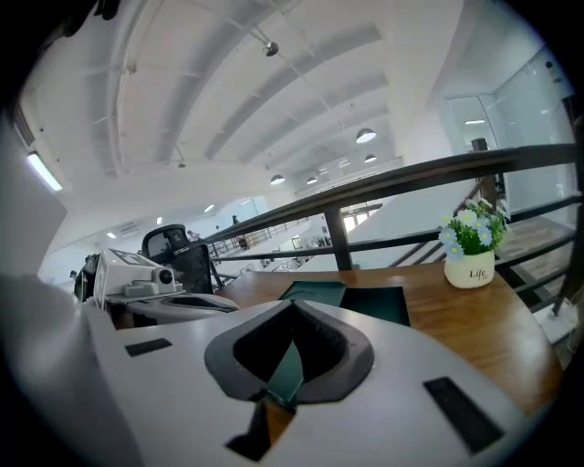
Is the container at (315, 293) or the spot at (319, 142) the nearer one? The container at (315, 293).
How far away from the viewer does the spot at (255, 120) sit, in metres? 2.84 m.
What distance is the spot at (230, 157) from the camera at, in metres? 4.05 m.
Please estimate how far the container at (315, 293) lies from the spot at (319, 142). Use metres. 5.16 m.
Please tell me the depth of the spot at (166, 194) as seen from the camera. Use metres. 3.06 m.
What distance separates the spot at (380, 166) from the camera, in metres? 4.27 m.
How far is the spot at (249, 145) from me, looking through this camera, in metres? 3.77 m.
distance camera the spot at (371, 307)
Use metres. 0.25 m.
